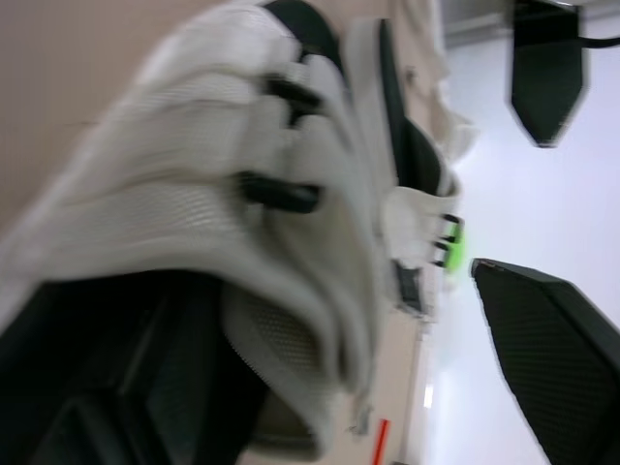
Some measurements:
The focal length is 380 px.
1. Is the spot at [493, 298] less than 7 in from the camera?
yep
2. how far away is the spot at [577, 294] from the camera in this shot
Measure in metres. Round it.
0.07 m
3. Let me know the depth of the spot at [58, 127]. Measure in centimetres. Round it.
9 cm
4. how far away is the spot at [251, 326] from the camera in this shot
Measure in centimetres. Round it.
8 cm
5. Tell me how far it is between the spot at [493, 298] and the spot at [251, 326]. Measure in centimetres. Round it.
6 cm
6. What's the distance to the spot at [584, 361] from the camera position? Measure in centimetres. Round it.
6 cm
